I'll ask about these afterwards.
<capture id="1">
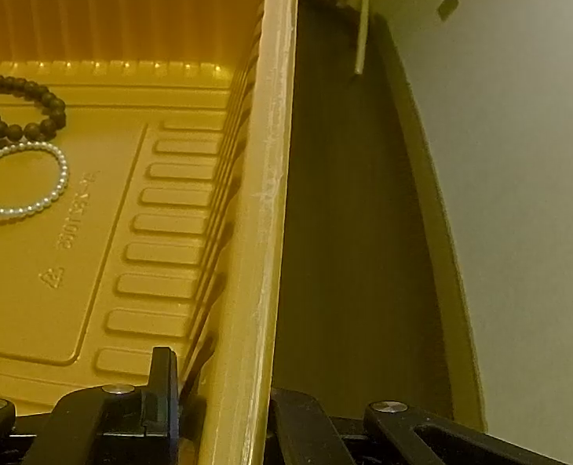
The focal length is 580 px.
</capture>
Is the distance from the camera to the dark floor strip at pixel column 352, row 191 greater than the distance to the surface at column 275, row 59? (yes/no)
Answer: yes
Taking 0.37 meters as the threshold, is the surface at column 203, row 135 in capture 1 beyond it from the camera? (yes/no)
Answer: no
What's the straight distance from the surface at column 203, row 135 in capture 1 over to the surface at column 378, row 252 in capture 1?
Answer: approximately 1.18 meters
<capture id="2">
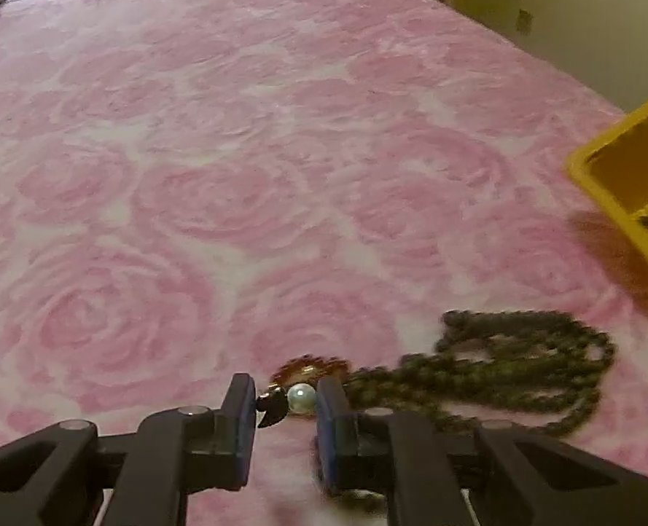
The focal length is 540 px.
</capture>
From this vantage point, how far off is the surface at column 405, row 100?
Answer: approximately 0.52 meters
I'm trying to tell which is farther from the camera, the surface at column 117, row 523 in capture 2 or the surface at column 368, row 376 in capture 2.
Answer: the surface at column 368, row 376 in capture 2
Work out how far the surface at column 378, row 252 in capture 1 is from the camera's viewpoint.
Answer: approximately 1.38 meters
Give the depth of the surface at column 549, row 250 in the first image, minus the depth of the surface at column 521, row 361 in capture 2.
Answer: 0.90 meters
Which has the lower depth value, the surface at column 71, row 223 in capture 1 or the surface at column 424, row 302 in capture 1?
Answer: the surface at column 71, row 223 in capture 1
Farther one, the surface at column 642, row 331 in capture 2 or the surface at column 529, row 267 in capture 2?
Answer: the surface at column 529, row 267 in capture 2
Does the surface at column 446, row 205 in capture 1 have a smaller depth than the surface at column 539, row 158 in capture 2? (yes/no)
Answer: no
